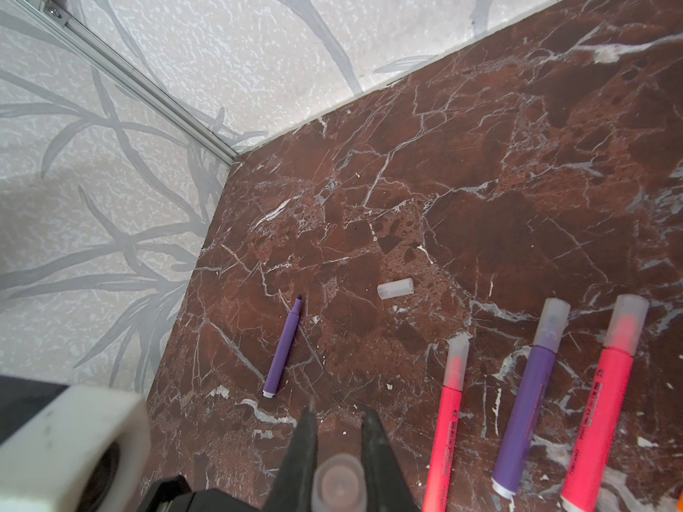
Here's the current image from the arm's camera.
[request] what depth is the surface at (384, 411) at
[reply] The depth is 27.4 cm.
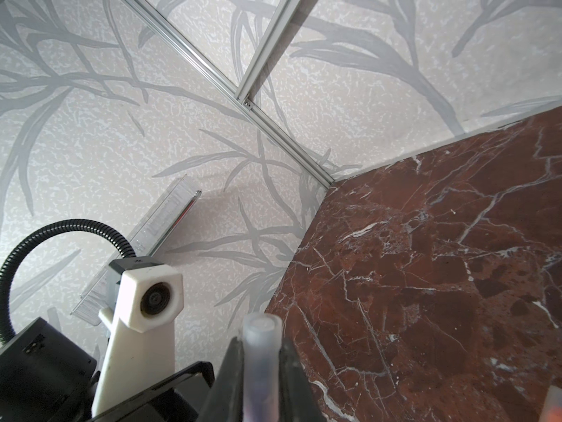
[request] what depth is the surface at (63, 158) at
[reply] The depth is 52.9 cm.
